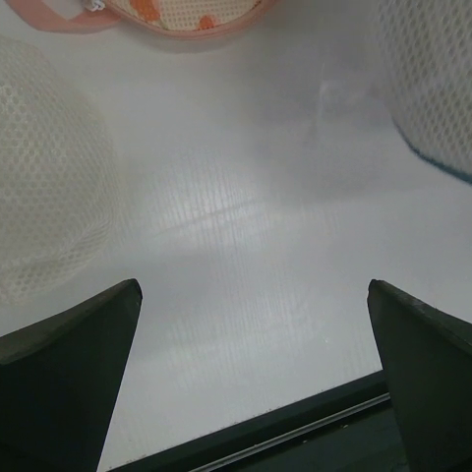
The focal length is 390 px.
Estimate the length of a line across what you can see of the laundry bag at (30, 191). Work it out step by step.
Real size: about 15.0 cm
Edges: (30, 46), (30, 295)
Size in pixels = 295 - 46 = 249 px
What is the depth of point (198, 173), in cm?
29.4
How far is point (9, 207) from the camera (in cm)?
19.7
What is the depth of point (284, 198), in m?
0.317
